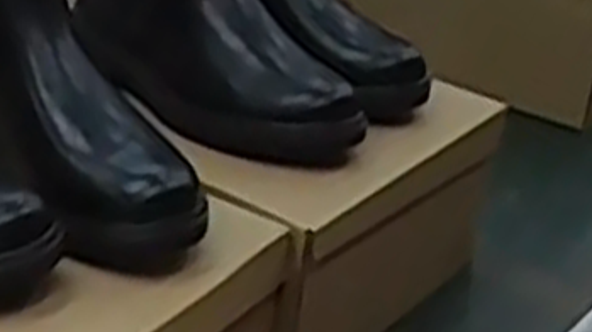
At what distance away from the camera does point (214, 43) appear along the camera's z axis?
84.5cm

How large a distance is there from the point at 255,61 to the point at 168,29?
0.219 feet

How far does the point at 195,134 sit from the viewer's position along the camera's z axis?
845 mm

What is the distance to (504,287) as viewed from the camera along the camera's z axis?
97.6 cm

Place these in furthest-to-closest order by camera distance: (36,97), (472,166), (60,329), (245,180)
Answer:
(472,166) → (245,180) → (36,97) → (60,329)

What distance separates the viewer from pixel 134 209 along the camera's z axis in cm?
67.3

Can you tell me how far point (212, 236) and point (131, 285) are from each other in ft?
0.197

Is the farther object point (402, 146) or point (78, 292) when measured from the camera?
point (402, 146)

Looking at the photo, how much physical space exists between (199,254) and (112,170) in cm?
6.7

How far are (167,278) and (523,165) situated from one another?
43.4 cm

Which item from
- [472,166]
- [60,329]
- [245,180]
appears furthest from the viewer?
[472,166]

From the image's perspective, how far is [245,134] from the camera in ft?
2.667

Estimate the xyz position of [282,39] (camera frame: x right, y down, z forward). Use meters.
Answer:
(-0.009, -0.082, 0.837)

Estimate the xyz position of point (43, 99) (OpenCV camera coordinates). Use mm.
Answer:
(-140, -37, 709)

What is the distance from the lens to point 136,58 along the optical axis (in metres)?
0.877

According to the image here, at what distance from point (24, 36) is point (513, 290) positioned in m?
0.447

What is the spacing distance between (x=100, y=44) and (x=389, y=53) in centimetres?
20.3

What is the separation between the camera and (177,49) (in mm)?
857

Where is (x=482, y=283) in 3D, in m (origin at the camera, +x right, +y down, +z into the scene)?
(0.137, 0.087, 0.960)

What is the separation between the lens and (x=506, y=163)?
3.371ft

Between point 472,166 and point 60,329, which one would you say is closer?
point 60,329

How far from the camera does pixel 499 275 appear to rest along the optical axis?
973 mm
